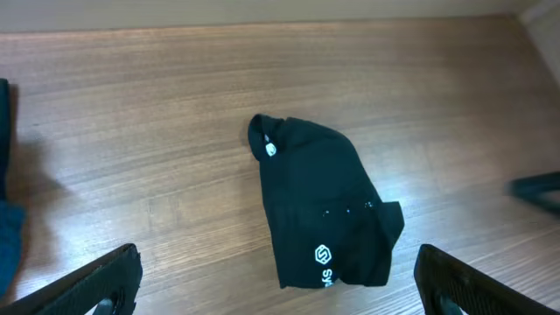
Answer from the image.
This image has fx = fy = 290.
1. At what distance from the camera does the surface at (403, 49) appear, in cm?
59.8
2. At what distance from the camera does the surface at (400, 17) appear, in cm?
62.3
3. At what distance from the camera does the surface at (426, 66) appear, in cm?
59.9
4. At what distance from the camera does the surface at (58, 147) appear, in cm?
37.6
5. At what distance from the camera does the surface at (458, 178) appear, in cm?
52.9
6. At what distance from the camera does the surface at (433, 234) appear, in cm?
47.9
